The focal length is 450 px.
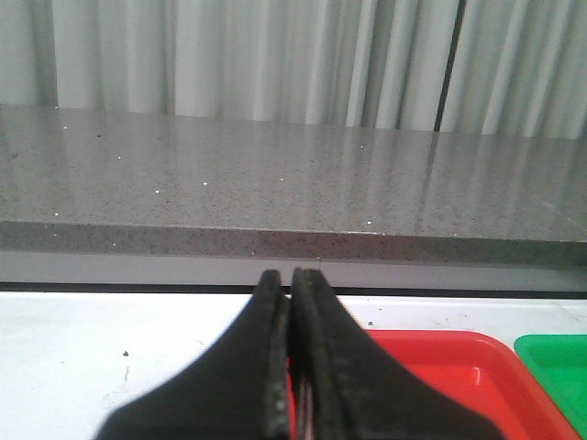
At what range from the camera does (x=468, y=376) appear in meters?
0.488

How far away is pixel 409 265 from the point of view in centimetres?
61.1

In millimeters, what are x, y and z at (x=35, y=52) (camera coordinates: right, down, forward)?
(-633, -359, 1108)

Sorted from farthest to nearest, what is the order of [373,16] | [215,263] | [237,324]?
1. [373,16]
2. [215,263]
3. [237,324]

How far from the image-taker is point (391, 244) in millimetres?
590

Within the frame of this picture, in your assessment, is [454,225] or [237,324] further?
[454,225]

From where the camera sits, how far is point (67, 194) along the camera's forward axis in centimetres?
62.3

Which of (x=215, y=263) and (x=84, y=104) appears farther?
(x=84, y=104)

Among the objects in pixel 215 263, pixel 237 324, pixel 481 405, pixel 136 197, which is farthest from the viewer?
pixel 136 197

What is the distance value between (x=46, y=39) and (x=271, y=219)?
86.4cm

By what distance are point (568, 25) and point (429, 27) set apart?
1.230 feet

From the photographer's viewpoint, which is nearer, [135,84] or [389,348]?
[389,348]

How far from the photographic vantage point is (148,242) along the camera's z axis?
564 mm

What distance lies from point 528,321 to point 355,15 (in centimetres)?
82.5

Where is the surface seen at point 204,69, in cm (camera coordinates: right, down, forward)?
(-22.3, -32.3, 111.8)

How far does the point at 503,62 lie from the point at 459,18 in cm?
16.6

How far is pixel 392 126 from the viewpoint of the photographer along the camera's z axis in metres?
1.243

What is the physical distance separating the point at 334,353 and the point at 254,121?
3.765 feet

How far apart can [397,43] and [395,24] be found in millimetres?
46

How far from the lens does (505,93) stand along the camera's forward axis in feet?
4.022

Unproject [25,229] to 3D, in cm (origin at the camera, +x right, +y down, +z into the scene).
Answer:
(-32.3, 3.6, 54.4)

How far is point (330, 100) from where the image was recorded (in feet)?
3.950

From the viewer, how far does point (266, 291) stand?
0.108 metres
